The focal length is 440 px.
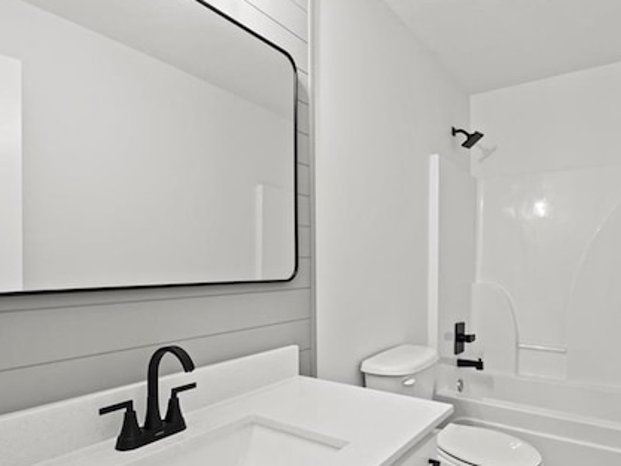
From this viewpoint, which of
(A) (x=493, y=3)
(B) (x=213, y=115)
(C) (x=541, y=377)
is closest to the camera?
(B) (x=213, y=115)

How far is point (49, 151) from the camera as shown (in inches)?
38.7

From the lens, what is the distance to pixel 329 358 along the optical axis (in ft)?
5.64

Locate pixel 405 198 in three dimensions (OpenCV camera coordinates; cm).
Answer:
(51, -18, 232)

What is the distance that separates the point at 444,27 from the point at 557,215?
143cm

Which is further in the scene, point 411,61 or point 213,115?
point 411,61

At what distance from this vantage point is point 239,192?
4.61 feet

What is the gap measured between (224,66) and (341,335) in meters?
1.07

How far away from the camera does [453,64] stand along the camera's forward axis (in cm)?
283

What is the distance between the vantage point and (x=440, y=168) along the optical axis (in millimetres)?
2586

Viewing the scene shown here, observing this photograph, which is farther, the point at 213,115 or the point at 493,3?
the point at 493,3

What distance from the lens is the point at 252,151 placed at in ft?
4.78

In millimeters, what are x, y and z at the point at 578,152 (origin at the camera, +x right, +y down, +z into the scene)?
(1782, -532, 2815)

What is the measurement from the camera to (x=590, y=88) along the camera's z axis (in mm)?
2787

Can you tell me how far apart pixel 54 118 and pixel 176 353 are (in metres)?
0.55

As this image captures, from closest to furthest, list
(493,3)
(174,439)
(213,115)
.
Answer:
(174,439), (213,115), (493,3)

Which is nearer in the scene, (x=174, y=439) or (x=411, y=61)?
(x=174, y=439)

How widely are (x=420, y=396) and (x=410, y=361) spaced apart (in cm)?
18

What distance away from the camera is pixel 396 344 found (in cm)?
214

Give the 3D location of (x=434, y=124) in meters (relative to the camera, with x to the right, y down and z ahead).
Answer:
(0.76, -0.66, 2.69)

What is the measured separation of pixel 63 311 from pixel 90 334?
78 mm

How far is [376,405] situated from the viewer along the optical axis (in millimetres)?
1188

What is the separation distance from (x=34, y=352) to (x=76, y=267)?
19 centimetres
